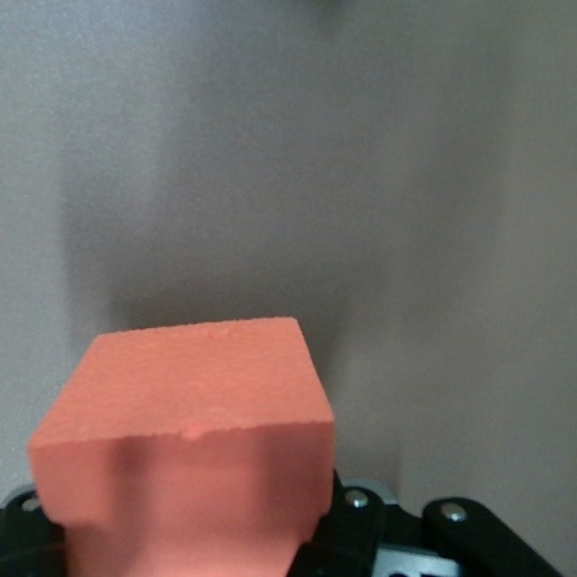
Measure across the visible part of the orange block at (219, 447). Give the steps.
Real span ≈ 5.7 cm
Endpoints: (28, 447), (332, 447)
Span in the image = 332 - 28 = 304 px
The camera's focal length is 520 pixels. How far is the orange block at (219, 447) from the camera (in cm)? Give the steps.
Depth = focal length × real span / span in the image = 520 × 5.7 / 304 = 9.8 cm
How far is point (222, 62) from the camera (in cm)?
16.5
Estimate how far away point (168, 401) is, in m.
0.106
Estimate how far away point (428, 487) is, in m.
0.192
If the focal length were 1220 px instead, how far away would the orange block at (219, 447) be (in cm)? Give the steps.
Depth = focal length × real span / span in the image = 1220 × 5.7 / 304 = 22.9 cm
